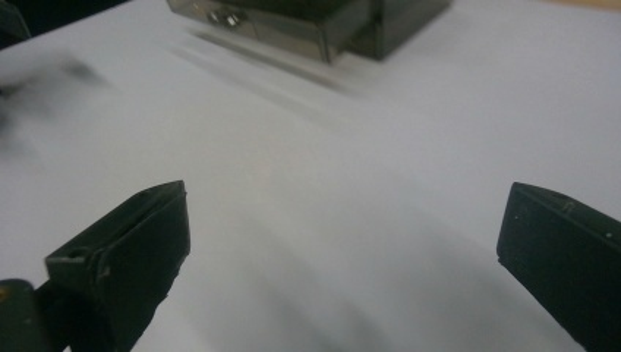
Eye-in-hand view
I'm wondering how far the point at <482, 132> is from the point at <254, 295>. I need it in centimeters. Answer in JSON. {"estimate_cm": 17.7}
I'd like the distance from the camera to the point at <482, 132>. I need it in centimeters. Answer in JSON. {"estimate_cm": 21.2}
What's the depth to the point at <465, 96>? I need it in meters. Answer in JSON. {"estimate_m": 0.239}
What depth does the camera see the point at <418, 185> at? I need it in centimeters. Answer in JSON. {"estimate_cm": 19.1}
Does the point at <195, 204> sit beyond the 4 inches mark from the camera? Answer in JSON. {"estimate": true}
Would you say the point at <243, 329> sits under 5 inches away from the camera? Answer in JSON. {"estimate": false}
